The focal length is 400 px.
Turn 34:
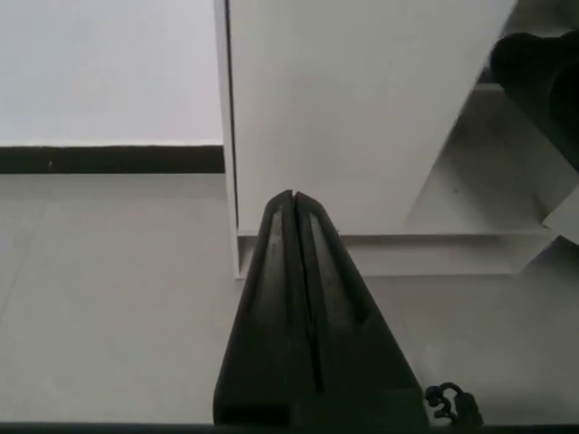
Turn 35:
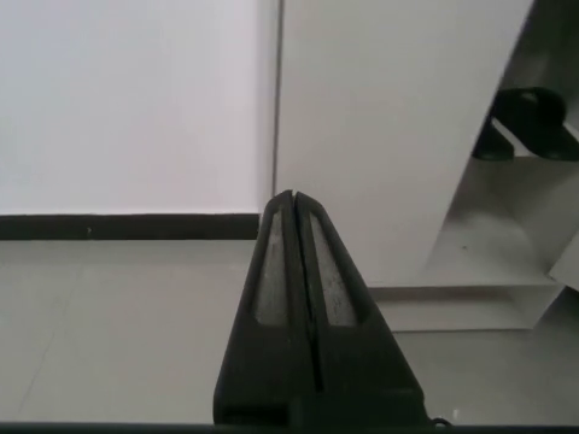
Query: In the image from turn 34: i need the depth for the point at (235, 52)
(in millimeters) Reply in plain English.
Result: Approximately 330 millimeters.
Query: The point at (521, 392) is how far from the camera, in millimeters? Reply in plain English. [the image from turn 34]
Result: Estimated at 558 millimeters.
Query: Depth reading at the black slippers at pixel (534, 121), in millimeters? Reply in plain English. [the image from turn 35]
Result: That's 570 millimeters.
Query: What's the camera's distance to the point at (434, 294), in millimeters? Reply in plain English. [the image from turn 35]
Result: Depth: 718 millimeters.
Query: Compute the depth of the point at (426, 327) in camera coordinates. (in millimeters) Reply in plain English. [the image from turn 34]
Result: Approximately 603 millimeters.
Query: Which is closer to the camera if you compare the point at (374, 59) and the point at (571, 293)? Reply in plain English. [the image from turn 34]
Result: Looks like the point at (374, 59).
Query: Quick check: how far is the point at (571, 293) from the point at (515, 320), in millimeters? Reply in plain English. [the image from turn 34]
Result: My estimate is 120 millimeters.
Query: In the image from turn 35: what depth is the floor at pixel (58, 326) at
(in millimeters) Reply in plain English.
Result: Close to 622 millimeters.
